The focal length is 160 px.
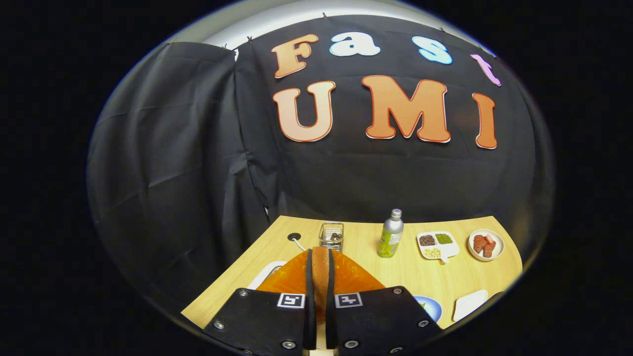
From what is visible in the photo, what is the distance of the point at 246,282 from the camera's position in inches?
14.27

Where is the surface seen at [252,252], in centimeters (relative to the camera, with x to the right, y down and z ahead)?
(-24.4, 27.9, 50.0)

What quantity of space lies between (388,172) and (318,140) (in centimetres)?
35.0

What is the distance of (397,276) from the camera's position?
356 millimetres

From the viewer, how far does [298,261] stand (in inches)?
4.68

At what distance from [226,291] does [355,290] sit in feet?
1.552

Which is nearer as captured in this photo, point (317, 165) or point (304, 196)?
point (317, 165)

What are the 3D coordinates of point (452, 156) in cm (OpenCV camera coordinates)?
(55.0, -13.2, 49.9)

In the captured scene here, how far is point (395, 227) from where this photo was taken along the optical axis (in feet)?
1.272

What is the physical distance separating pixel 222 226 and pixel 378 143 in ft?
2.838

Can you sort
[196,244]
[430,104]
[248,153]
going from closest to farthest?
[430,104], [196,244], [248,153]

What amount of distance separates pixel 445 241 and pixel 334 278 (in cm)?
58.7

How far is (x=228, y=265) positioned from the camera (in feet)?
2.271

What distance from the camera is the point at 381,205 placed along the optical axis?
707 mm

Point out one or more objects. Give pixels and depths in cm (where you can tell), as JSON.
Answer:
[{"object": "bottle", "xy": [390, 234], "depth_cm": 39.8}, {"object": "wooden counter", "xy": [405, 271], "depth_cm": 36.6}, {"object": "blue plate", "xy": [429, 308]}, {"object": "small bowl", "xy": [485, 244]}, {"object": "divided dish", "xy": [437, 244], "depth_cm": 42.6}]

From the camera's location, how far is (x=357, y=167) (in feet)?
2.245

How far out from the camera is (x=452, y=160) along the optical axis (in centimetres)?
50.5

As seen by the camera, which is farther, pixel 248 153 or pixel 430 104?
pixel 248 153
